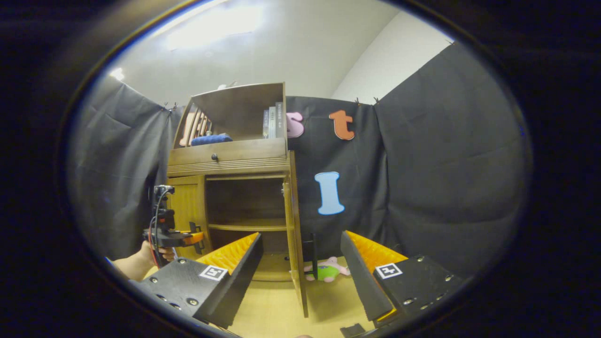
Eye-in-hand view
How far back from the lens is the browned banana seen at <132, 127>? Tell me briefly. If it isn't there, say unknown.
unknown
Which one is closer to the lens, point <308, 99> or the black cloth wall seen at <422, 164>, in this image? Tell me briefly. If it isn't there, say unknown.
Should be the black cloth wall seen at <422, 164>.
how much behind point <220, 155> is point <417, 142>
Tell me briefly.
It's 21.7 centimeters farther away.
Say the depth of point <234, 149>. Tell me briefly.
It's roughly 54.9 centimeters from the lens.
